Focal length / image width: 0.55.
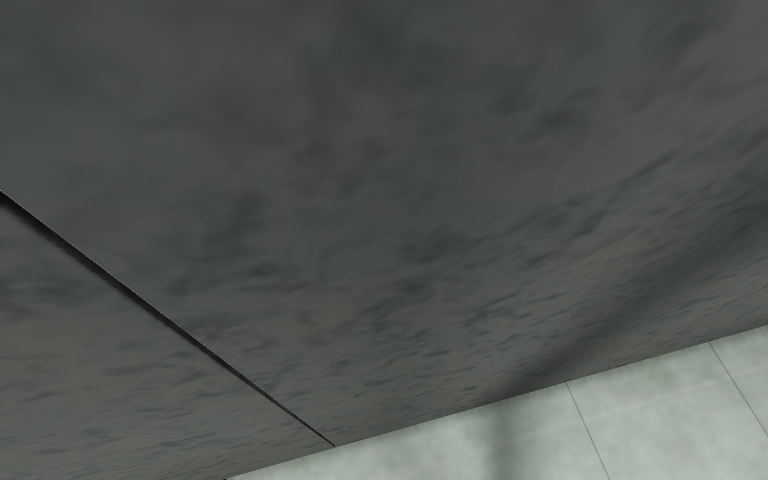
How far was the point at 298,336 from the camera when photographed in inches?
17.49

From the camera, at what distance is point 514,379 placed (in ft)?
3.82

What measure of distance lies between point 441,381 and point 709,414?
1272 millimetres

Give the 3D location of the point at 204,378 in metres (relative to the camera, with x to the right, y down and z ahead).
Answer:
(-0.199, 0.154, 0.483)

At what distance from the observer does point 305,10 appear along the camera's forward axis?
15.5 centimetres

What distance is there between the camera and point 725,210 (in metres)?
0.45

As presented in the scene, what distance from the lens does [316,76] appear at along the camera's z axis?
0.591 feet

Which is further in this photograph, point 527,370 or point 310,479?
point 310,479

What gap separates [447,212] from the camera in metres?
0.30

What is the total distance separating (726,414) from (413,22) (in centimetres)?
196.5

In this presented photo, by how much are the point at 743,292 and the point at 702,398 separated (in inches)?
35.78

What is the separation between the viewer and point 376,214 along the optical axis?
28.3cm

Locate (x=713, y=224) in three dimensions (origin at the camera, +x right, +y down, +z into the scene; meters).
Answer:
(0.361, -0.017, 0.476)

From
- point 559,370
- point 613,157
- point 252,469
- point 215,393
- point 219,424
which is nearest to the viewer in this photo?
point 613,157

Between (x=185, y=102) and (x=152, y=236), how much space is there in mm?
100

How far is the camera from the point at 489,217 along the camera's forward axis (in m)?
0.33

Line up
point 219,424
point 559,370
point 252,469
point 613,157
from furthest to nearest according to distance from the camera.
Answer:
1. point 252,469
2. point 559,370
3. point 219,424
4. point 613,157

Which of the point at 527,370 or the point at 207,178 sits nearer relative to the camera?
the point at 207,178

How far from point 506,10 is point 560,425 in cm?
165.2

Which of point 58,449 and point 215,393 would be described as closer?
point 215,393

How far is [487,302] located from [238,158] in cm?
37.4

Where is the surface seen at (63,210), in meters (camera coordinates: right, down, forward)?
(-0.154, -0.014, 0.209)

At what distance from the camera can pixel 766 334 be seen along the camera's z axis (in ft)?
5.55
